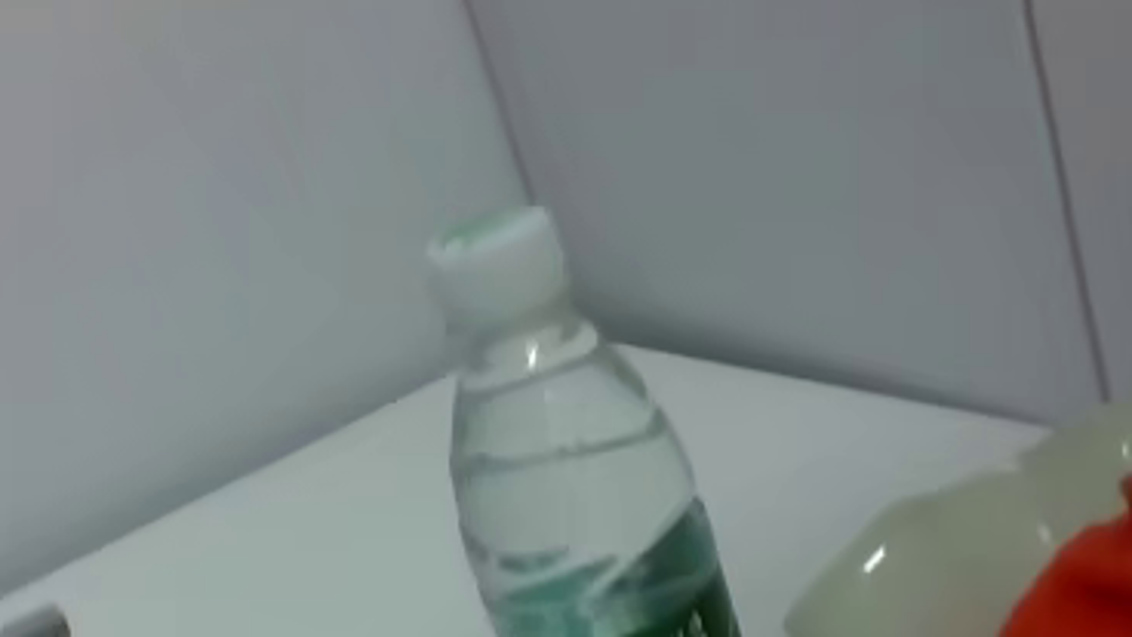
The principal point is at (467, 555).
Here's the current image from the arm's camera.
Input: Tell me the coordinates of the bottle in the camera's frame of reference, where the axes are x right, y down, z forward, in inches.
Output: (1.1, -0.2, 17.4)
